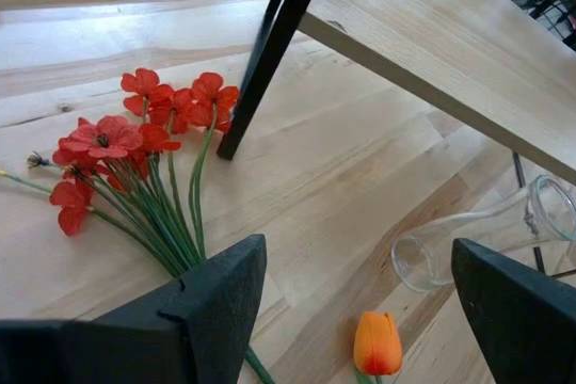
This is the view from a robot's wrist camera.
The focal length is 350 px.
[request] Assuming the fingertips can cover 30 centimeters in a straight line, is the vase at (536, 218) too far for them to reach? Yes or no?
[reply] no
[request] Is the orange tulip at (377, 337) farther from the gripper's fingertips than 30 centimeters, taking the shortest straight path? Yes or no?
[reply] no
